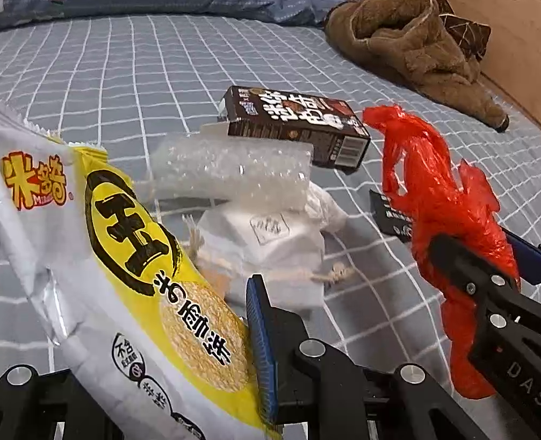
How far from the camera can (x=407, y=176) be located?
165mm

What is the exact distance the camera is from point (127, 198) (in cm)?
9.6

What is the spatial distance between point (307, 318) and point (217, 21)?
767mm

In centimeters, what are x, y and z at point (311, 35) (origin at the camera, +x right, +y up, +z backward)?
(12.9, 49.2, -79.0)

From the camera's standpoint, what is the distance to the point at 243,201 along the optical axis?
25.1 cm

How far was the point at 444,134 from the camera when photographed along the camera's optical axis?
1.698 feet

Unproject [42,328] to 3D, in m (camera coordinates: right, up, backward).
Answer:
(-0.148, -0.075, -0.172)

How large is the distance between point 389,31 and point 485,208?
652 mm

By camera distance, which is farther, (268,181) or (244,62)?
(244,62)

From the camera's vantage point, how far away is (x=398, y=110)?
19.3 centimetres

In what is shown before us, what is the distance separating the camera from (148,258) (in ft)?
0.29

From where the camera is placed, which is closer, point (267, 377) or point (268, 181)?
point (267, 377)

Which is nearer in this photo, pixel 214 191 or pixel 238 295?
pixel 238 295

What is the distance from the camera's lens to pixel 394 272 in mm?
279

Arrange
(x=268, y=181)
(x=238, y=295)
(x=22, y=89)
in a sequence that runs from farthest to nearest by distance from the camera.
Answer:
(x=22, y=89)
(x=268, y=181)
(x=238, y=295)

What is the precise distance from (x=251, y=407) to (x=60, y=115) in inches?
15.39

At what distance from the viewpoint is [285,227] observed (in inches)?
9.46

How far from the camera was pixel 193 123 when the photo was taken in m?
0.36

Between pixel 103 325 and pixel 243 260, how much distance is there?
0.577 feet

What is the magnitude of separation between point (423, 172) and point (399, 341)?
0.14 metres

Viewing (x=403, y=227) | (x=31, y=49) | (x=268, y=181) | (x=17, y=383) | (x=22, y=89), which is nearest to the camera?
(x=17, y=383)

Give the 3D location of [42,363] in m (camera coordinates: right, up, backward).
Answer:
(-0.139, -0.094, -0.157)

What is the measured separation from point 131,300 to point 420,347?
0.795ft
